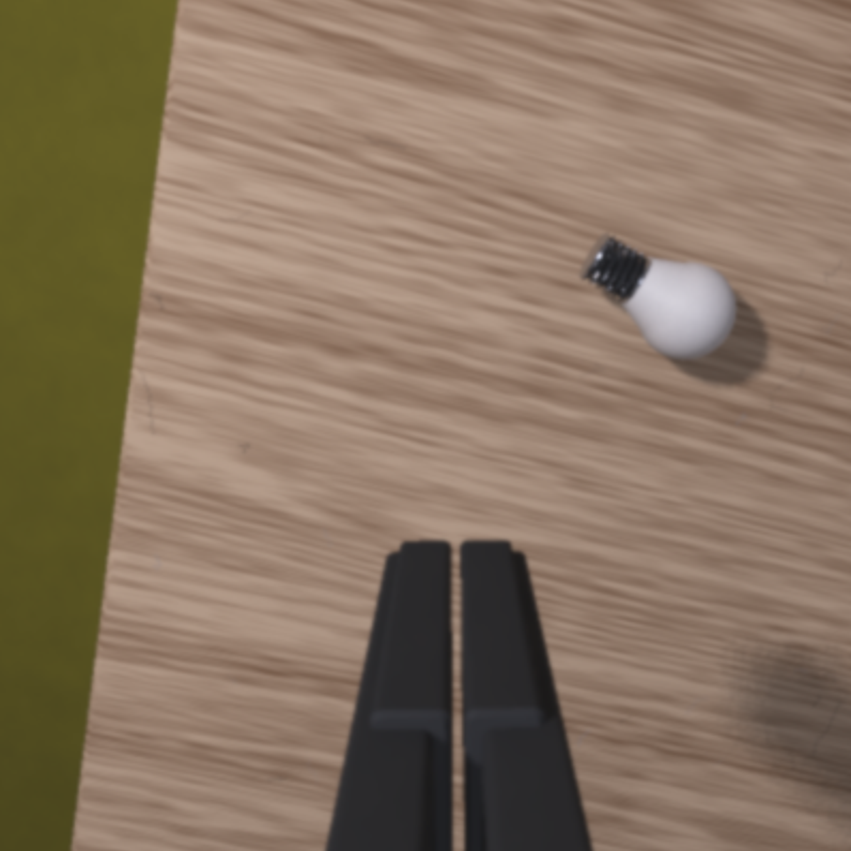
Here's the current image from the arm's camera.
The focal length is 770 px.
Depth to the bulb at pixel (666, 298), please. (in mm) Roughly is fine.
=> 168
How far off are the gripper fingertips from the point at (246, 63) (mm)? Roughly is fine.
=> 137
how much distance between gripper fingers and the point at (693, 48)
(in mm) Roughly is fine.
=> 143
